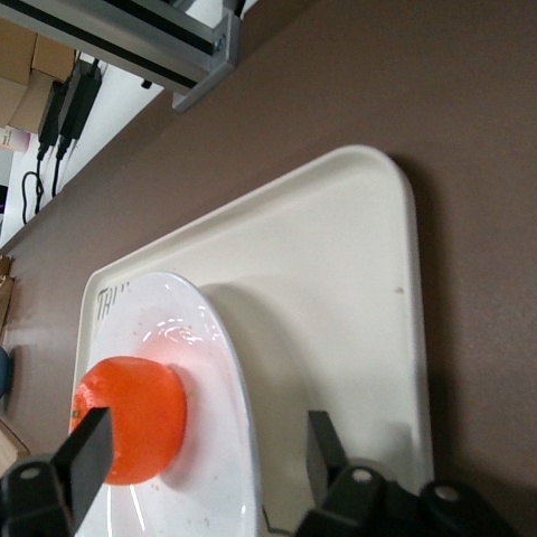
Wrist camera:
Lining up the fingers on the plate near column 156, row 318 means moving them 4.3 cm to the left and 1.5 cm up.
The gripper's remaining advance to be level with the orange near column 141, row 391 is 7.9 cm.
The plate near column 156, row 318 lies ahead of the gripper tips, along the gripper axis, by 12.0 cm.
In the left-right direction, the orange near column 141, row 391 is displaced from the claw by 4.4 cm to the left.
